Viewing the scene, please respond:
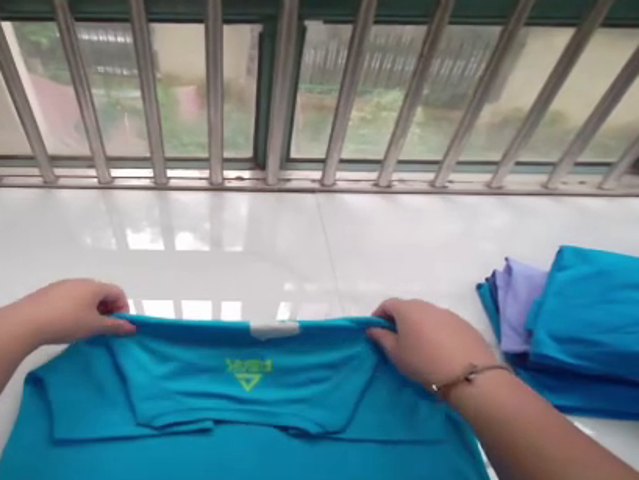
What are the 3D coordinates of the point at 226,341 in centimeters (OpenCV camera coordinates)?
(-10.5, 14.8, 52.1)

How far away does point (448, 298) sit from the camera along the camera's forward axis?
1.084 meters

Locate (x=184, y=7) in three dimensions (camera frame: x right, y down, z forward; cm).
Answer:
(-19.2, -42.9, 66.5)

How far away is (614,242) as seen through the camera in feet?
3.246

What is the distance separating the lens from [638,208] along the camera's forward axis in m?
1.008

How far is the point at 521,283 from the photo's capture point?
0.645m

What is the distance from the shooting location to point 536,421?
0.371m

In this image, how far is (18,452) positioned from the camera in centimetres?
41.4

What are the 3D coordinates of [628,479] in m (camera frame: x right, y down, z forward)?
(0.189, 0.200, 0.339)

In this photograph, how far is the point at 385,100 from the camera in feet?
17.438

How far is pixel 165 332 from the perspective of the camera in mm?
516

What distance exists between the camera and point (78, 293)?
434 mm
